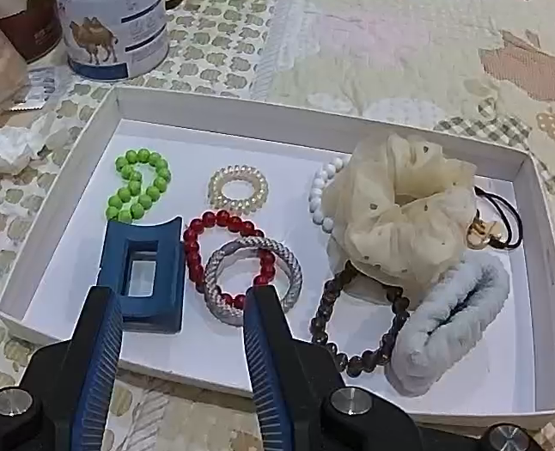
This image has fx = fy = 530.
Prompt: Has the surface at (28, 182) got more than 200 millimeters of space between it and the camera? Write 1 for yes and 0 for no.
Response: 1

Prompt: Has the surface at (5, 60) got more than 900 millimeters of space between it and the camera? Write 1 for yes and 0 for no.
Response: 0

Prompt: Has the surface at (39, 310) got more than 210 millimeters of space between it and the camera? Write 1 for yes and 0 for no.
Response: 1

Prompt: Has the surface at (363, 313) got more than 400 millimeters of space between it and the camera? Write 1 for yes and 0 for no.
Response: 0

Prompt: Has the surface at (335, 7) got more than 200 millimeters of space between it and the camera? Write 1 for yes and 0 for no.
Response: 1

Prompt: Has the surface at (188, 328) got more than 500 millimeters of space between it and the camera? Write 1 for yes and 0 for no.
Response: 0

